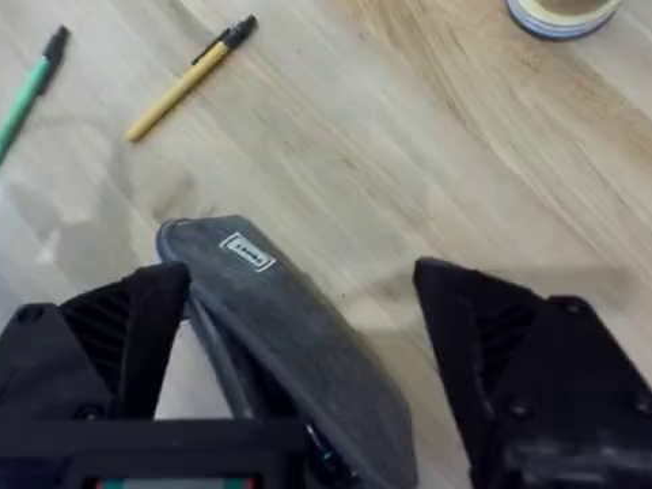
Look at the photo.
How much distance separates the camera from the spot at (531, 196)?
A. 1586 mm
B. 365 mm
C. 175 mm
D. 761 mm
B
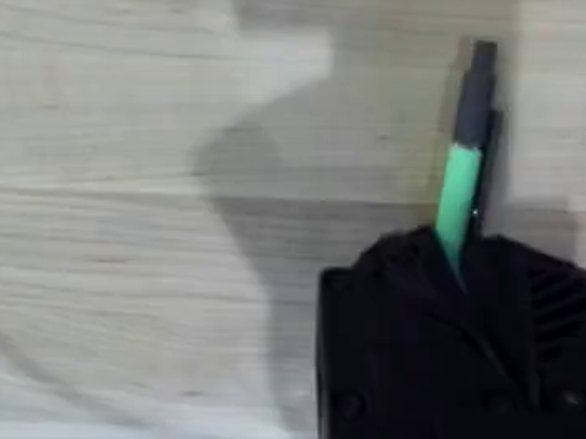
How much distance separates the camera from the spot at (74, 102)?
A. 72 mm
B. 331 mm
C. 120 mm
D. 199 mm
D
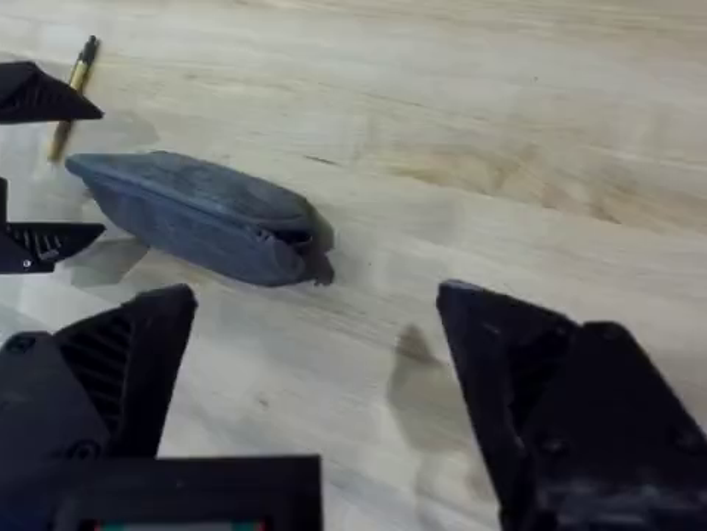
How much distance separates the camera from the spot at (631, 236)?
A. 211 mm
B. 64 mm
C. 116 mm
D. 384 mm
D
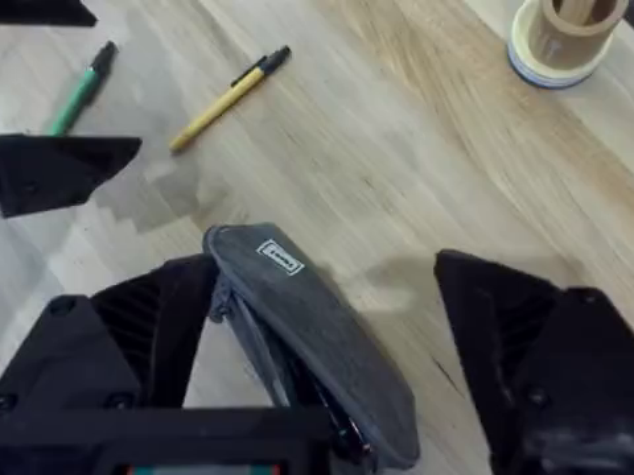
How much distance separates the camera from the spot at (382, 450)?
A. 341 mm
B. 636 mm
A
